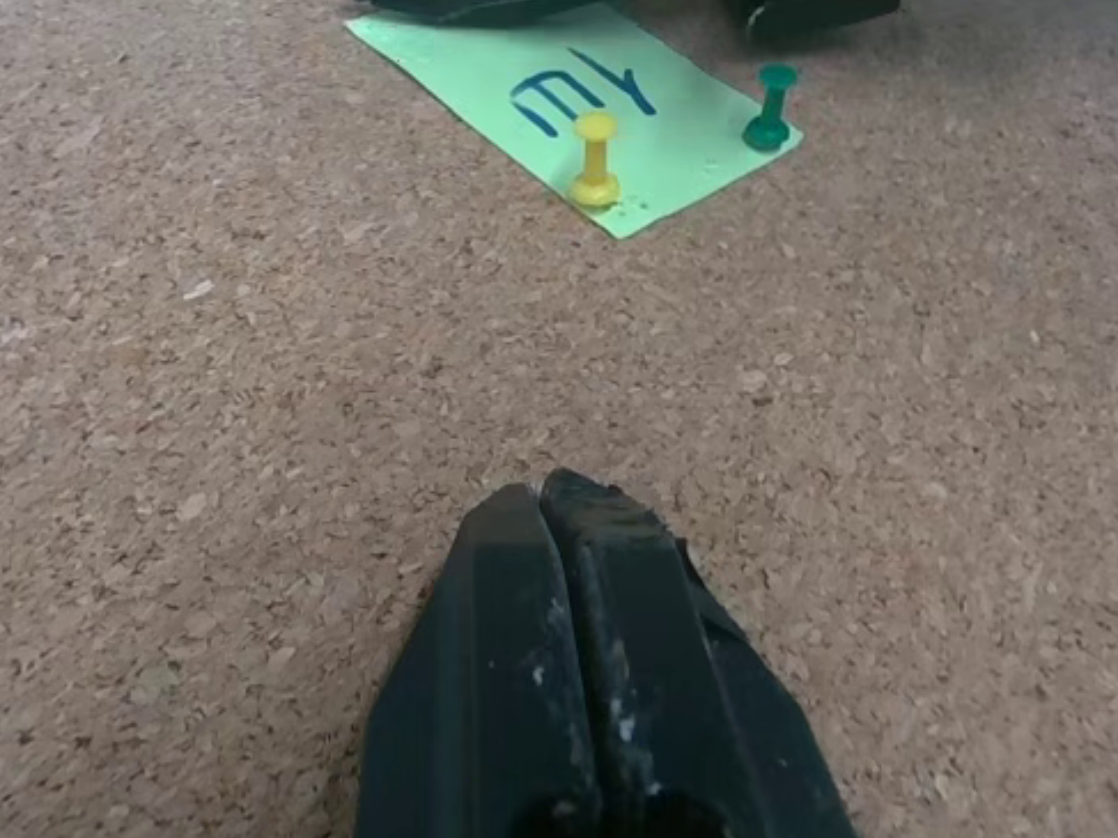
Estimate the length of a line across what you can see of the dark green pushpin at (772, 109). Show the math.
Actual span ≈ 1.6 cm
Edges: (761, 152), (785, 66)
Span in pixels = sqrt((785 - 761)^2 + (152 - 66)^2) = 89 px
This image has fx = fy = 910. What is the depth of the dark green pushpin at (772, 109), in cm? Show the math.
Depth = focal length * actual span / span in pixels = 910 * 1.6 / 89 = 16.4 cm
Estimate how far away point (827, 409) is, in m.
0.12
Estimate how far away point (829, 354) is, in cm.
12.9
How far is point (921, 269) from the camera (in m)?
0.14
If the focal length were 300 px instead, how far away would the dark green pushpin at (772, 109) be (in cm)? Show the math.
Depth = focal length * actual span / span in pixels = 300 * 1.6 / 89 = 5.4 cm
